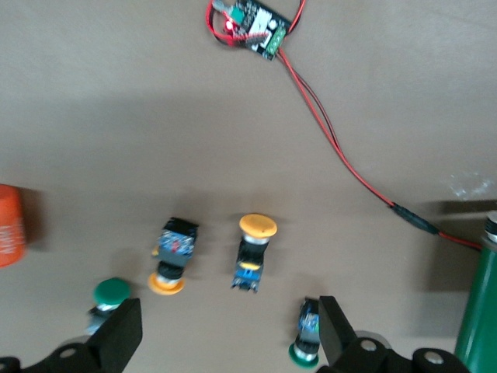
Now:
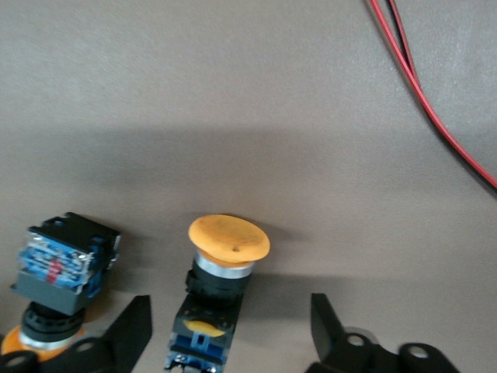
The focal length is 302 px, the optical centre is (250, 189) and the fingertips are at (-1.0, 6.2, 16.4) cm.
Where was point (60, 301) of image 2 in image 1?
[178, 260]
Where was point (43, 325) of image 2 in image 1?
[170, 272]
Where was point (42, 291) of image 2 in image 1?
[169, 256]
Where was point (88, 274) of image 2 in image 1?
[191, 247]
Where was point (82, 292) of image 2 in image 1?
[188, 256]
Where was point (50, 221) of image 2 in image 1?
[167, 223]
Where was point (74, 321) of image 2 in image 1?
[181, 270]
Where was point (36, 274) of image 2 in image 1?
[167, 249]
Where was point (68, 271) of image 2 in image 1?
[182, 246]
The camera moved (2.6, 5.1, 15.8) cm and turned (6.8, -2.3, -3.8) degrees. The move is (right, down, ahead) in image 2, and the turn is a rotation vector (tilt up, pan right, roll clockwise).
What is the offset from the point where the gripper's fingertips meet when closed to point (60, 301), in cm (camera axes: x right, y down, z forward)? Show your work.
Same point in image 1: (178, 260)
Lens distortion: small
Without the rotation = (178, 260) rotated by (-6.8, 2.3, 3.8) degrees = (183, 293)
Disparity in x = 183 - 60 = 123 px
Pixels from centre = 183 - 250 = -67 px
Depth = (focal length * move right - pixels from centre * move ahead) / disparity = (302 * 2.6 - (-67) * 15.8) / 123 = (785.2 - (-1058.6)) / 123 = 1843.8 / 123 = 15.0 cm
Right of the camera ~ -9.6 cm
Down from the camera ~ 5.6 cm
From the fingertips = (right, down, depth) - fingertips = (-9.6, 5.6, 15.0) - (-1.0, 6.2, 16.4) = (-8.6, -0.6, -1.4) cm
Between the fingers? no
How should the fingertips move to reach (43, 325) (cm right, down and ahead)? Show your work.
Same point in image 1: (170, 272)
Lens distortion: small
Without the rotation = (170, 272) rotated by (-6.8, 2.3, 3.8) degrees = (173, 306)
Disparity in x = 173 - 43 = 130 px
Pixels from centre = 173 - 250 = -77 px
Depth = (focal length * move right - pixels from centre * move ahead) / disparity = (302 * 2.6 - (-77) * 15.8) / 130 = (785.2 - (-1216.6)) / 130 = 2001.8 / 130 = 15.4 cm
Right of the camera ~ -10.7 cm
Down from the camera ~ 7.0 cm
From the fingertips = (right, down, depth) - fingertips = (-10.7, 7.0, 15.4) - (-1.0, 6.2, 16.4) = (-9.7, 0.8, -1.0) cm
Between the fingers? no
